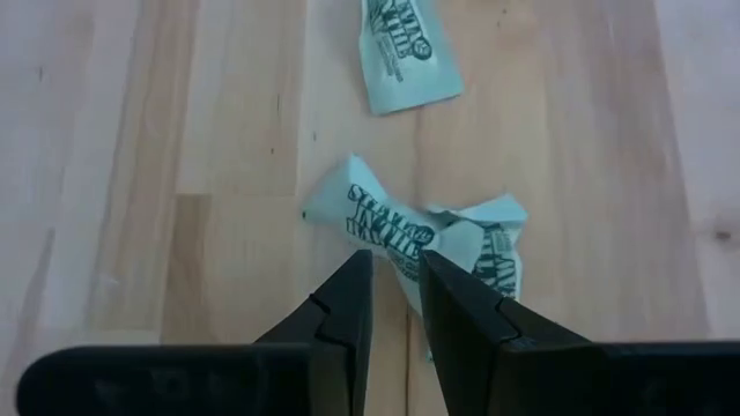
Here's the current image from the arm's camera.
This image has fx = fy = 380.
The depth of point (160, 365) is 3.6 centimetres.
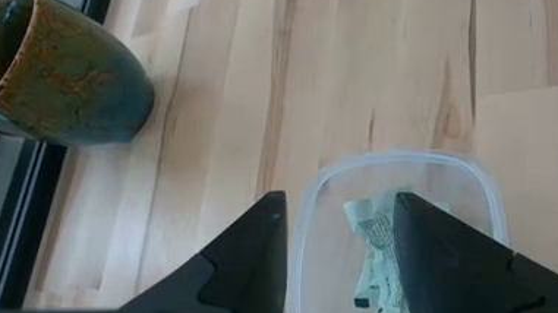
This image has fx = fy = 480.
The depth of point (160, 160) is 35.4 centimetres.
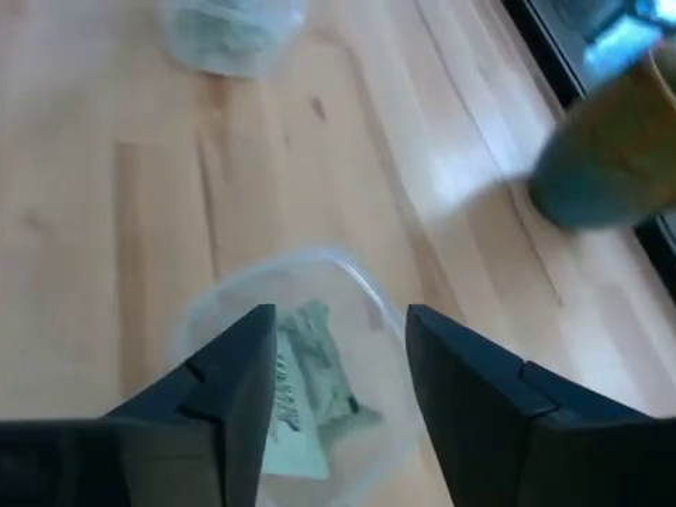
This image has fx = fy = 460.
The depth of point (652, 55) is 28.6 centimetres.
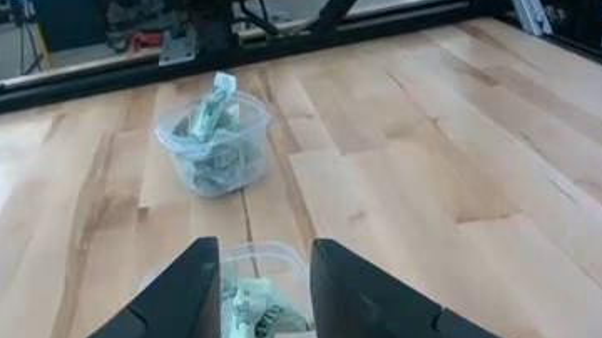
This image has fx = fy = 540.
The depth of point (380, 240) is 33.4 centimetres.
